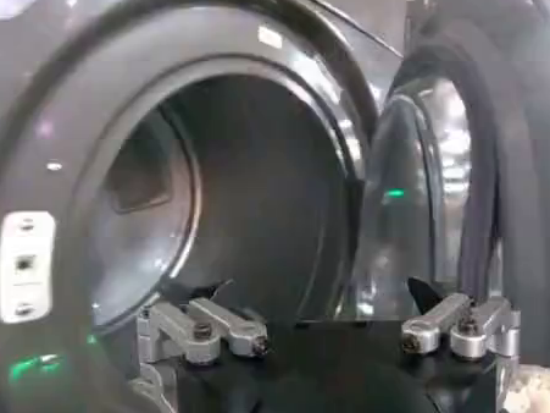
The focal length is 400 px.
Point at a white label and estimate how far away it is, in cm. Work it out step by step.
Location: (28, 229)
Opposite edges: (22, 321), (27, 211)
Apparent span = sqrt((27 - 22)^2 + (321 - 211)^2) = 110 px
Actual span: about 8.4 cm
Distance from the camera = focal length * actual span / apparent span = 400 * 8.4 / 110 = 30.5 cm
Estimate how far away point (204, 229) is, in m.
1.091
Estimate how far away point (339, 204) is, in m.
0.660
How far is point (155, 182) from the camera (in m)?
1.086
